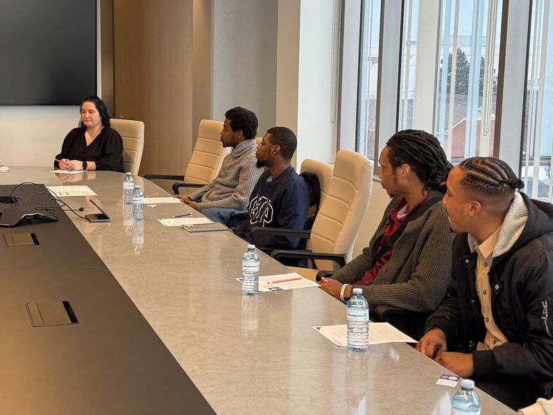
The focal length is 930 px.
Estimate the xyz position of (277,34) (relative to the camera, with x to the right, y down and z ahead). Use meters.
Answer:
(0.00, -1.50, 8.20)

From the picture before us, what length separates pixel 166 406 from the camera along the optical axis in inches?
79.8

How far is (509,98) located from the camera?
18.7 ft

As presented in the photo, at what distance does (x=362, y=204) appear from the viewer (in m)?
4.37

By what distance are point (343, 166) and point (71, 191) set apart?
5.76 feet

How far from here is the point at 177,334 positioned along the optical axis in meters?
2.57

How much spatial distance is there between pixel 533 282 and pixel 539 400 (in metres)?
0.47

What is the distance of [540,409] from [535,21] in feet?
12.3

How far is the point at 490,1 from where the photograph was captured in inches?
234

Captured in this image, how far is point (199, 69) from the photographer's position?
890 centimetres

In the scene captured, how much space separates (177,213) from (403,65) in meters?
2.95

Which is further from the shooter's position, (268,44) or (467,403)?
(268,44)

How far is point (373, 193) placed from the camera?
273 inches

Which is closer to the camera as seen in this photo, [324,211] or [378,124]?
[324,211]

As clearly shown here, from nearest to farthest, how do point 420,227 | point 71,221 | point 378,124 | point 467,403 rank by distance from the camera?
point 467,403, point 420,227, point 71,221, point 378,124

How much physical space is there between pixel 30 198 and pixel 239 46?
12.9 ft

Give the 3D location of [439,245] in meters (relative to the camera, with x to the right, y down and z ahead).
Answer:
(0.58, 0.14, 3.36)

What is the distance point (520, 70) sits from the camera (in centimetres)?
568

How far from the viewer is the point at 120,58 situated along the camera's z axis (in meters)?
10.9

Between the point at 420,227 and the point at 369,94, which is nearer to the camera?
the point at 420,227

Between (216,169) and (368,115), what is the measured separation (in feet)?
4.87

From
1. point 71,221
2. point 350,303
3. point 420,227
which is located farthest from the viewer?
point 71,221

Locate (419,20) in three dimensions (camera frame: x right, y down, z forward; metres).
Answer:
(1.02, -1.34, 6.85)
